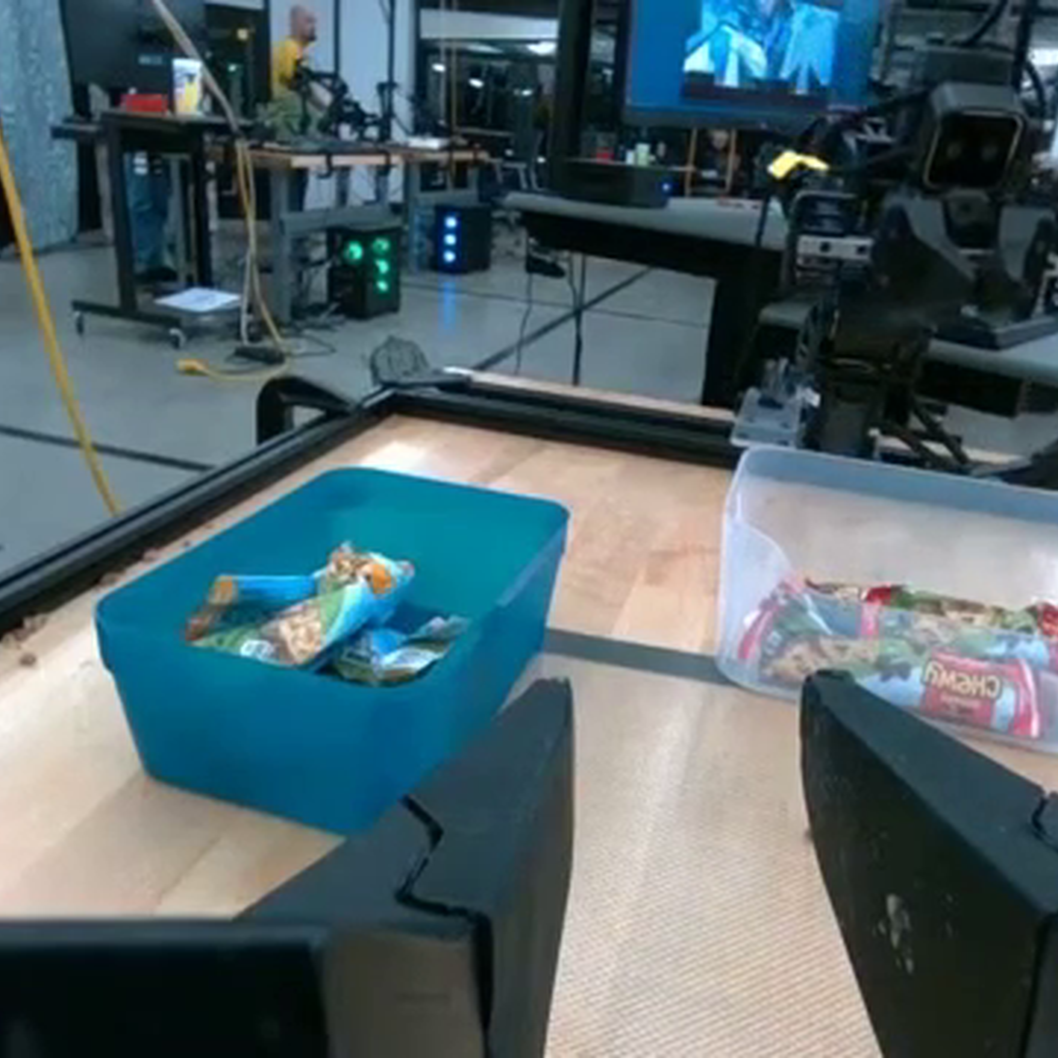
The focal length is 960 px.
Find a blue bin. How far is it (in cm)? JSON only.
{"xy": [295, 745], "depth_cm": 31.5}
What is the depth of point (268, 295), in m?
4.024
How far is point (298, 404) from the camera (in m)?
0.722
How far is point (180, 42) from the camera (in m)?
3.447
